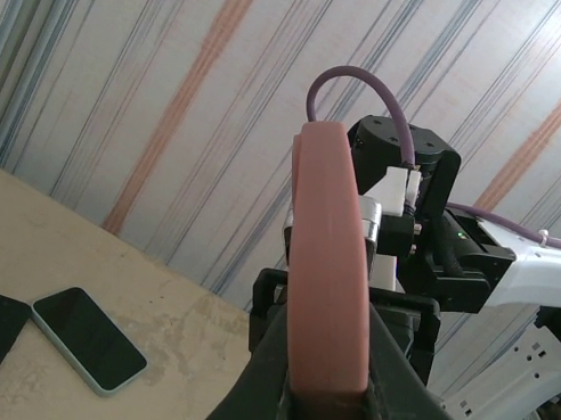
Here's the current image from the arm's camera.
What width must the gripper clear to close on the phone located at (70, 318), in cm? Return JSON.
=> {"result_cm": 7.0}
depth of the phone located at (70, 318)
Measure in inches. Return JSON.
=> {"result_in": 21.3}
